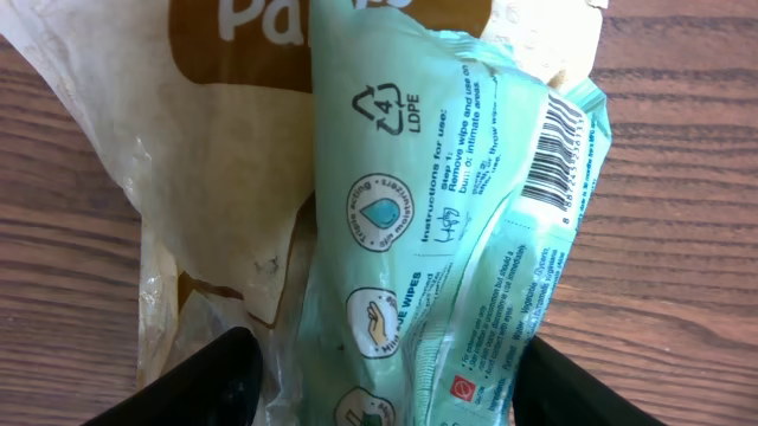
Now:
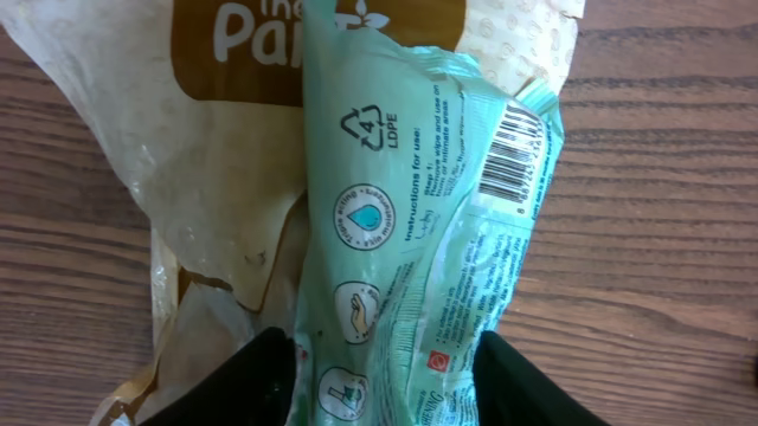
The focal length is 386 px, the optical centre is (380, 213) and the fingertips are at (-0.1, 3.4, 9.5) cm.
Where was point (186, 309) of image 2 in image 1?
[189, 321]
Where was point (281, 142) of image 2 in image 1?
[291, 131]
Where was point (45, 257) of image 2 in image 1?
[29, 253]
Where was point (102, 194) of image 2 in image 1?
[99, 182]
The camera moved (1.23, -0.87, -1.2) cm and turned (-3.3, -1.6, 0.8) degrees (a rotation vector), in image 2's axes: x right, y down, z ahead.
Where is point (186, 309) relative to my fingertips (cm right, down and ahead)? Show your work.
Same point in image 1: (189, 321)
Lens distortion: small
Corrected for the turn = (189, 321) rotated by (3.3, 1.6, -0.8) degrees = (206, 299)
Shift in x = 206 − 186 = 20 px
Pixels from centre = 206 − 380 = -174 px
Depth = (focal length × move right − pixels from centre × move ahead) / shift = (386 × 1.23 − (-174) × (-1.2)) / 20 = (474.78 − 208.8) / 20 = 265.98 / 20 = 13.3 cm
Right of the camera = (x − centre x) × depth / focal length = (186 − 380) × 13.3 / 386 = -6.7 cm
Down from the camera = (y − centre y) × depth / focal length = (309 − 213) × 13.3 / 386 = 3.3 cm
From the fingertips = (right, down, depth) − fingertips = (-6.7, 3.3, 13.3) − (-0.1, 3.4, 9.5) = (-6.6, -0.1, 3.8) cm
Would closing now pinch that exact spot? no
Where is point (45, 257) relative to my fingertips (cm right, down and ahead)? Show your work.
Same point in image 1: (29, 253)
Lens distortion: small
Corrected for the turn = (29, 253) rotated by (3.3, 1.6, -0.8) degrees = (50, 235)
Shift in y = 235 − 257 = -22 px
Pixels from centre = 235 − 213 = 22 px
Depth = (focal length × move down − pixels from centre × move ahead) / shift = (386 × (-0.87) − 22 × (-1.2)) / (-22) = (-335.82 − (-26.4)) / (-22) = -309.42 / (-22) = 14.1 cm
Right of the camera ≈ -12.4 cm
Down from the camera ≈ 1.6 cm
From the fingertips = (right, down, depth) − fingertips = (-12.4, 1.6, 14.1) − (-0.1, 3.4, 9.5) = (-12.3, -1.8, 4.6) cm
Would closing now pinch that exact spot? no
